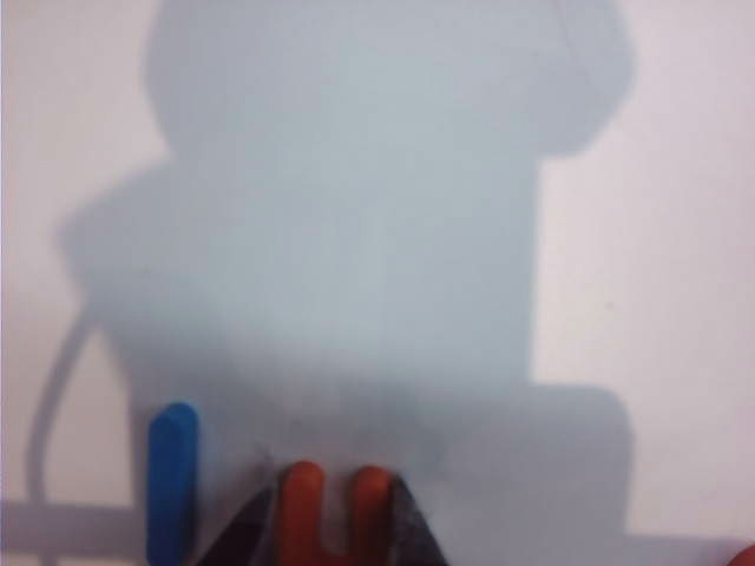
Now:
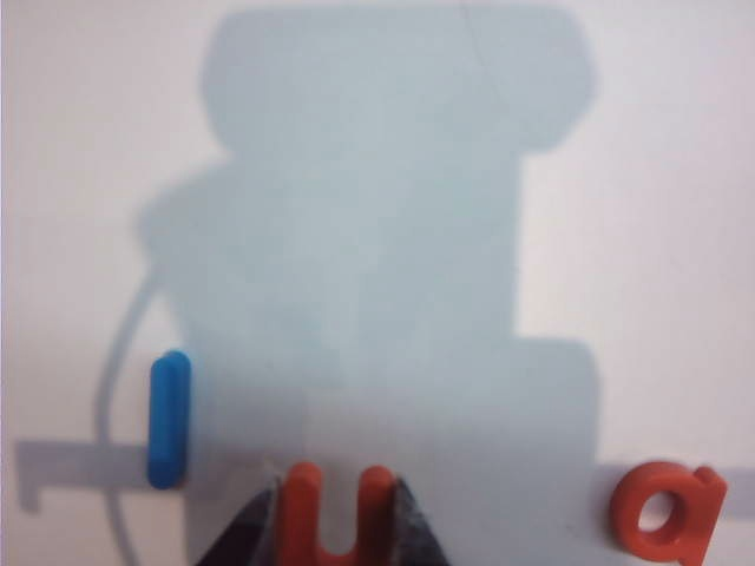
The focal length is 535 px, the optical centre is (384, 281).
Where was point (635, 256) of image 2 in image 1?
out of view
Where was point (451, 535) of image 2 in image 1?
out of view
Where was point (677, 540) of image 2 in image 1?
out of view
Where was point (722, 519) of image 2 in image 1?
out of view
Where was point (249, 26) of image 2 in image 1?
out of view
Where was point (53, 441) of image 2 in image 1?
[30, 510]
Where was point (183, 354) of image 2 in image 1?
[189, 407]
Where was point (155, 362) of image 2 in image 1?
[154, 419]
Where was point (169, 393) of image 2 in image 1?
[171, 459]
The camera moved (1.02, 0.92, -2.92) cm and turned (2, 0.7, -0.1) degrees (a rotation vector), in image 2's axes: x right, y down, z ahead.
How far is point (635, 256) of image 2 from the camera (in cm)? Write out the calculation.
Match in image 1: out of view, so can't triangulate
Depth by eye ≈ 11.6 cm
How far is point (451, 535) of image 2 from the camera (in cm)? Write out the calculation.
Match in image 1: out of view, so can't triangulate
Depth by eye ≈ 12.8 cm
